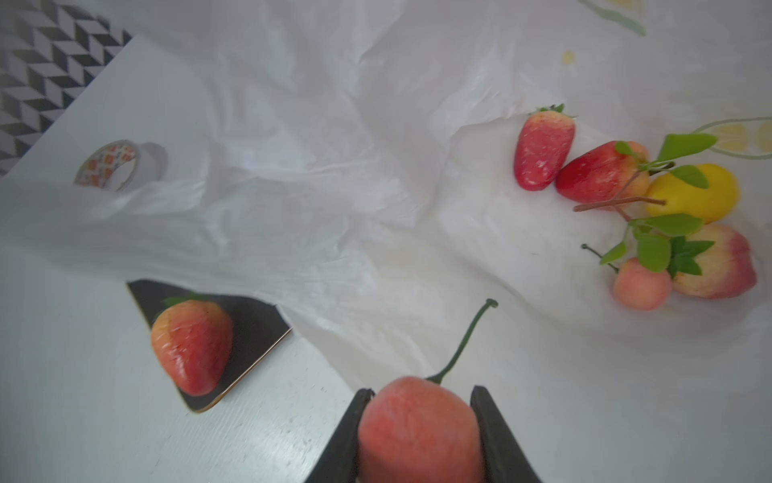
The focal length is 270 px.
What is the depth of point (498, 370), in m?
0.231
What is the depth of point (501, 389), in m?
0.226
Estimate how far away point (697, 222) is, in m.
0.207
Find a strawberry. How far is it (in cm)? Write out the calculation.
Pixel: (542, 152)
Endpoints: (518, 139), (564, 161)
Size in the image = sqrt((564 - 518)**2 + (161 - 139)**2) = 51 px
True size ~ 4.9 cm
Depth = focal length * true size / size in the image = 270 * 4.9 / 51 = 25.9 cm
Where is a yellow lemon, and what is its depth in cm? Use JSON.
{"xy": [702, 196], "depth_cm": 21.4}
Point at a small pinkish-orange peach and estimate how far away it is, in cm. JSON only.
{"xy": [419, 431], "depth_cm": 6.9}
